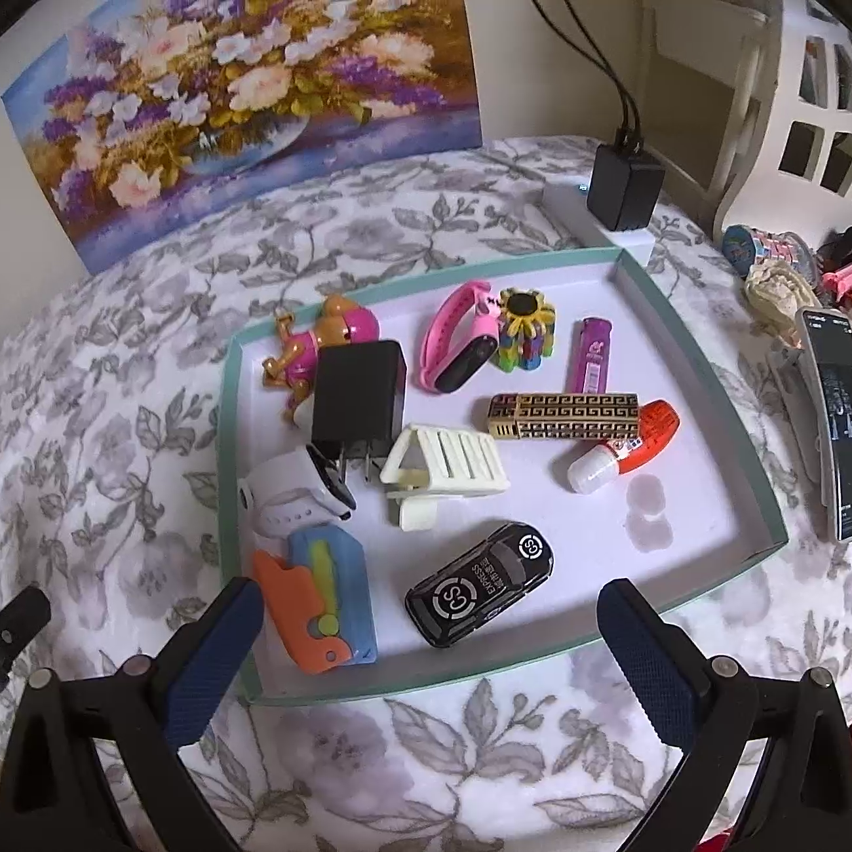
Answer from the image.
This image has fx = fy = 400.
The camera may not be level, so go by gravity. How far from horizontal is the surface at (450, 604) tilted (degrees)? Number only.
5
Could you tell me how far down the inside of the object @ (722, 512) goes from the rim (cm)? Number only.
2.3
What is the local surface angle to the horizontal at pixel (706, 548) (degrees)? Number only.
1
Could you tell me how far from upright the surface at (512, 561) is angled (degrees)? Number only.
58
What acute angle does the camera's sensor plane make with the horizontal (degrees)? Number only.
29
